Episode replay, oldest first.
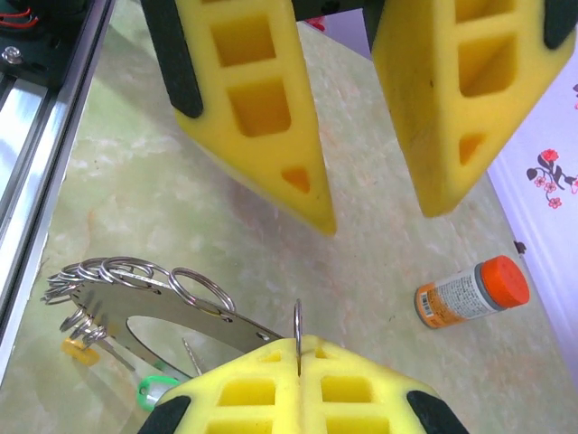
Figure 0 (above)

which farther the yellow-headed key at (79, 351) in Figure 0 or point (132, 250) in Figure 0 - Point (132, 250) in Figure 0.
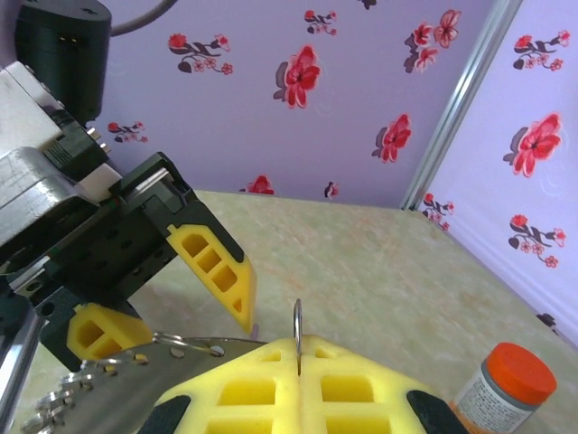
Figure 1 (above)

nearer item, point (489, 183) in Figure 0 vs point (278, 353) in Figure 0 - Point (278, 353) in Figure 0.
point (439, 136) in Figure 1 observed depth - 32.7 inches.
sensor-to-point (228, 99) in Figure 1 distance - 26.4 inches.
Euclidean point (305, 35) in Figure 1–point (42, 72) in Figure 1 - 22.3 inches.
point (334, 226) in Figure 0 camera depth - 2.9 inches.
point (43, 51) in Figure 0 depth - 11.9 inches.
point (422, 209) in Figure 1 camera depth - 35.6 inches.
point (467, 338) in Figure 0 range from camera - 17.5 inches.
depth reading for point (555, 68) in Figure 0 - 2.5 inches.
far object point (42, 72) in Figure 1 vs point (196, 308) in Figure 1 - Point (196, 308) in Figure 1.
